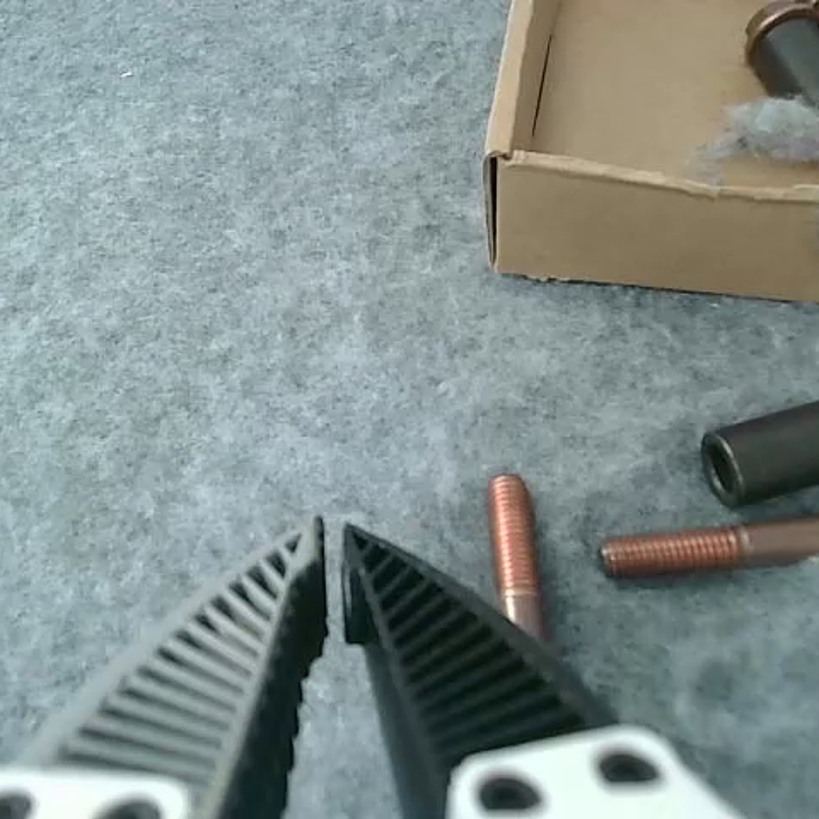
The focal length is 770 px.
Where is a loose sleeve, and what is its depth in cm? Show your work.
Location: (797, 446)
Edge pixels: (785, 410), (806, 487)
Span in pixels = √((806 - 785)² + (487 - 410)²) = 80 px
Actual span ≈ 1.6 cm
Distance from the camera = focal length · actual span / span in pixels = 770 · 1.6 / 80 = 15.4 cm
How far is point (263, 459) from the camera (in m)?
0.191
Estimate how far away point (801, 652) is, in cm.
15.1
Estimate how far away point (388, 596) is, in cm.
11.1
